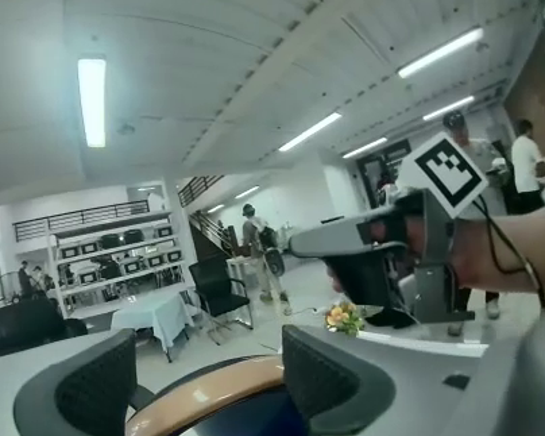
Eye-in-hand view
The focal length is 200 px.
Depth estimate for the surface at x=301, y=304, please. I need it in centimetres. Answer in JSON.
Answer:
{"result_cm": 292.2}
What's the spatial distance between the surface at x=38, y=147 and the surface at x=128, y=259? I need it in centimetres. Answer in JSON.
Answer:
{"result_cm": 195.2}
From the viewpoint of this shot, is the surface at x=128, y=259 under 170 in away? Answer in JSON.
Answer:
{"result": true}
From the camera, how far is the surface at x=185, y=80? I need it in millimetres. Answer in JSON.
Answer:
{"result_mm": 1781}
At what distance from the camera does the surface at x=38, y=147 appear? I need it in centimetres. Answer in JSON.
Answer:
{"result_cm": 132.0}
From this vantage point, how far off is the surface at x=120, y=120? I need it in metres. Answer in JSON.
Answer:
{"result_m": 1.848}
